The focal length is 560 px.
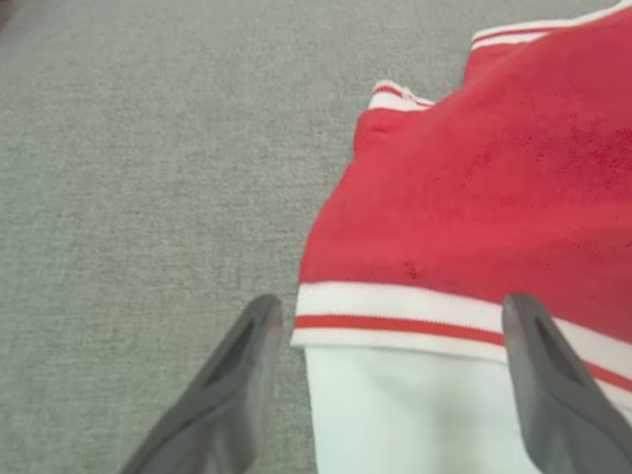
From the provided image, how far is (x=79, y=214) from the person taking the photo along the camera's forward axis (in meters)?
0.18

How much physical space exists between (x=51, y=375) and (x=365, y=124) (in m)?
0.12

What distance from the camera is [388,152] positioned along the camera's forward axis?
16.8cm

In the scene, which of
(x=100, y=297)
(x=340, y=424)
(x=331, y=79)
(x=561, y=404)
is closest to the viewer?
(x=561, y=404)

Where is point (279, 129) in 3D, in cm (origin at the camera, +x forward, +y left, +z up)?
(20.8, 1.2, 3.8)

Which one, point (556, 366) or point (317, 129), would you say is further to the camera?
point (317, 129)

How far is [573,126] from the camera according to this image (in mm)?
147

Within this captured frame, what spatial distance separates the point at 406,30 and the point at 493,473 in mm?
209

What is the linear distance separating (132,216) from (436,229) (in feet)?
0.31

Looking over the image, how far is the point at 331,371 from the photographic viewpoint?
13.7 centimetres

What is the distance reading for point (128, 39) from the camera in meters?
0.27

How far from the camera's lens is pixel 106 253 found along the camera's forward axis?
170 mm

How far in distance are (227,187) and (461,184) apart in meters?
0.08

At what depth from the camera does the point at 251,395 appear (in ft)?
0.28

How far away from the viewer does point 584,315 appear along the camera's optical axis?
137 millimetres

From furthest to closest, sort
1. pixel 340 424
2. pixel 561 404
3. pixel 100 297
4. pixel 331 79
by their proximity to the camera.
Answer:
pixel 331 79 → pixel 100 297 → pixel 340 424 → pixel 561 404

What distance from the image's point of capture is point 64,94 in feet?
0.76

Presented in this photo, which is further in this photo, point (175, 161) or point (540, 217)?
point (175, 161)

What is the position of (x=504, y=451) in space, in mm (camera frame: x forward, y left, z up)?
(119, -44, -50)

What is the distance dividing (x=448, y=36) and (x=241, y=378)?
0.22 metres

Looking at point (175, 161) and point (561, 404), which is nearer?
point (561, 404)

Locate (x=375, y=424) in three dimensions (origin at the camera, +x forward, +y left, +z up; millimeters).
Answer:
(126, -14, -45)

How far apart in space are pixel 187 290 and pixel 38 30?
188 millimetres
